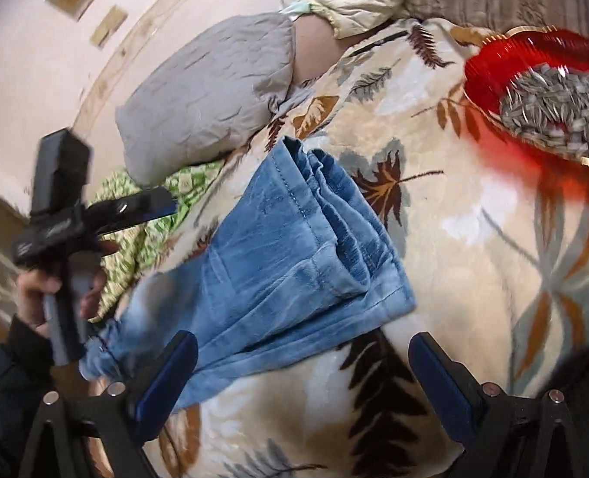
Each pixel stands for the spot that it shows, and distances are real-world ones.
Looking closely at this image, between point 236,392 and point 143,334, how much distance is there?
0.649ft

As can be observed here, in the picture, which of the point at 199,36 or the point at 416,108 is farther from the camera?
the point at 199,36

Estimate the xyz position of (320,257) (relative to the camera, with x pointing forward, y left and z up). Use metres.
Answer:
(0.159, -0.016, -0.011)

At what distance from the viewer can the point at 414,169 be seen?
0.705 feet

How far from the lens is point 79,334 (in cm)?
17.4

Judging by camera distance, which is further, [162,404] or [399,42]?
[399,42]

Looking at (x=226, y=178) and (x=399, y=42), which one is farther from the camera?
(x=226, y=178)

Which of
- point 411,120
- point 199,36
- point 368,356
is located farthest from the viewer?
point 199,36

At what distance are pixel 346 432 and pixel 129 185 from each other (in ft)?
2.633

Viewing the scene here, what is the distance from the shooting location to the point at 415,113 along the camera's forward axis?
10.02 inches

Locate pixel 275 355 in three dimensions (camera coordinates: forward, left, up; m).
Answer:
(0.179, 0.014, -0.083)

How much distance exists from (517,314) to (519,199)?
7.9 cm

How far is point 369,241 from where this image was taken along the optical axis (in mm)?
172

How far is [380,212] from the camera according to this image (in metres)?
0.213

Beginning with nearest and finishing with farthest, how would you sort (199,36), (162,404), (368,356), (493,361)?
(162,404), (493,361), (368,356), (199,36)

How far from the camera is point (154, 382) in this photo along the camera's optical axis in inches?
2.78

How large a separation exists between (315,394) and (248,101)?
528mm

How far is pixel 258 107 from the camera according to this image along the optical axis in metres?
0.503

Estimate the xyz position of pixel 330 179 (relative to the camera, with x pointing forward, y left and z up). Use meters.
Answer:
(0.217, -0.030, 0.049)

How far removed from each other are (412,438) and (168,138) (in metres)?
0.706

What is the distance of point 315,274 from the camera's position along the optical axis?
0.159 metres

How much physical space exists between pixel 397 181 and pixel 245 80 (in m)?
0.441

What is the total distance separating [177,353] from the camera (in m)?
0.090
